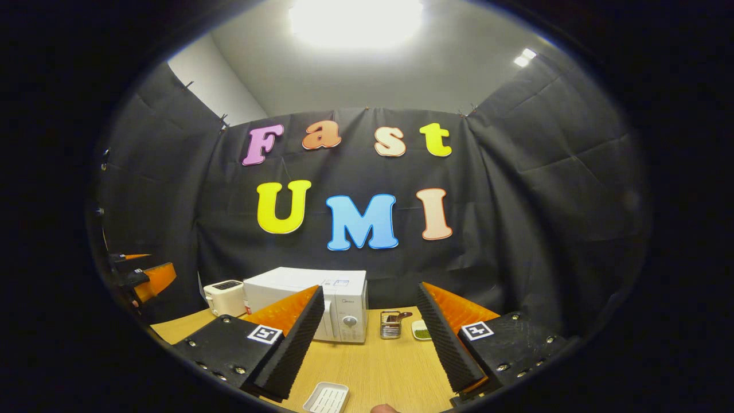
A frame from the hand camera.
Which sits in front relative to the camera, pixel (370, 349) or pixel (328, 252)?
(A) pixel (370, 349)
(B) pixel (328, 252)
A
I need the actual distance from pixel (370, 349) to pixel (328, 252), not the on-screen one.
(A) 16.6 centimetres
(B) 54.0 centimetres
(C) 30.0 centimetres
B
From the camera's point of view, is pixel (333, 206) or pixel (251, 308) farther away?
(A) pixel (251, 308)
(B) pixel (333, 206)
B
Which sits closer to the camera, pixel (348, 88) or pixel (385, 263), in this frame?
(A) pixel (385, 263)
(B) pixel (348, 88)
A
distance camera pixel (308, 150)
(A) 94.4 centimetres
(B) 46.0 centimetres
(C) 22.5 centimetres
A
